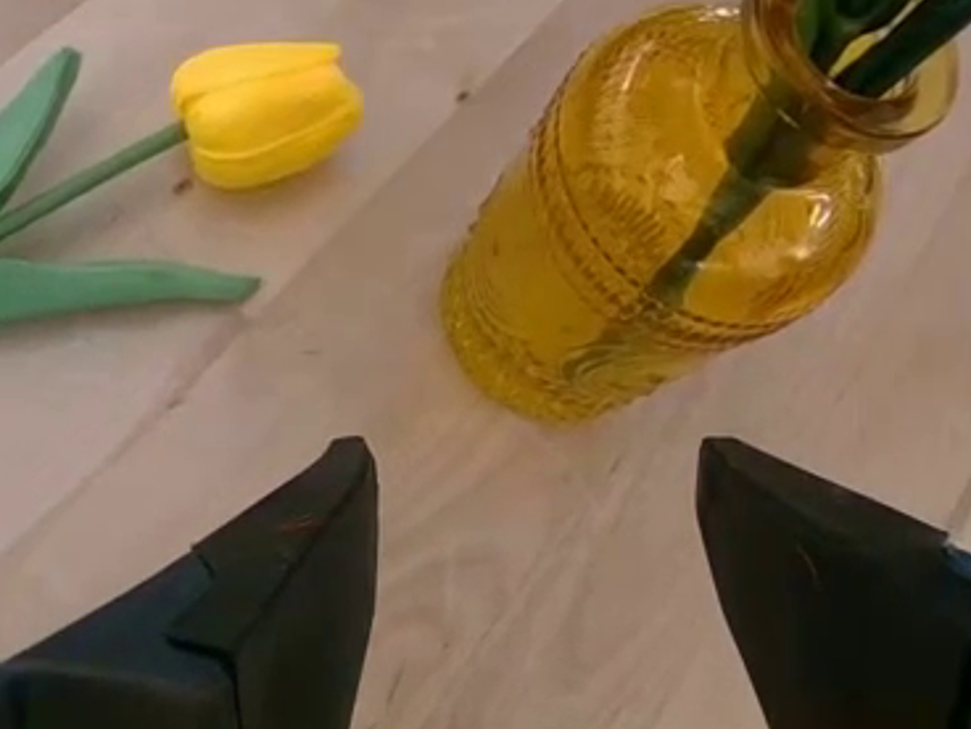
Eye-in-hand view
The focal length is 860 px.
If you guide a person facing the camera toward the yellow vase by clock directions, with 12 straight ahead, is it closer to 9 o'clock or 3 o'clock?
9 o'clock
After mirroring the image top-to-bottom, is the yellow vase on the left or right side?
Right
